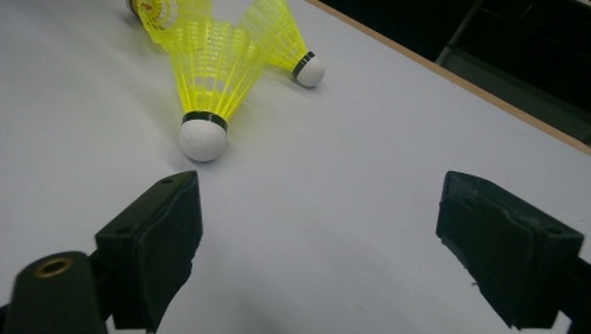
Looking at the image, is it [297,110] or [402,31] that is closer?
[297,110]

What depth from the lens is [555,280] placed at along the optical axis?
2.52 inches

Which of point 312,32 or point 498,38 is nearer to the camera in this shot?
point 312,32

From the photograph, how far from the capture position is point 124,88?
212mm

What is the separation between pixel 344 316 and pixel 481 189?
0.09 m

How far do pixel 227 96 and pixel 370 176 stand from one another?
0.11 meters

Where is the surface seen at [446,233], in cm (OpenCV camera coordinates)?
(4.7, 2.1, 9.3)

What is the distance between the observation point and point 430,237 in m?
0.19

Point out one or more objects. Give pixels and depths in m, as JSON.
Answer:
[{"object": "shuttlecock", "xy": [209, 77], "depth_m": 0.180}]

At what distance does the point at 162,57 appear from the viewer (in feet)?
0.82

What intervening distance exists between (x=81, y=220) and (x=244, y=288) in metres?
0.08

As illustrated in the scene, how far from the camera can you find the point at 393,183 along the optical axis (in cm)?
21.7

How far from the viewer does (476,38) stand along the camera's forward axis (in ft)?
4.62

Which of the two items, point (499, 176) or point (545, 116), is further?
point (545, 116)

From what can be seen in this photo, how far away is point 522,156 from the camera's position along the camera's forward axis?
0.968ft

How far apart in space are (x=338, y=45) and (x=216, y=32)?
22.4 cm

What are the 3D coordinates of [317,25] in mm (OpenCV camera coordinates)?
(29, -186, 397)

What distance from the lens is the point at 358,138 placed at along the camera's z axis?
24.4 cm
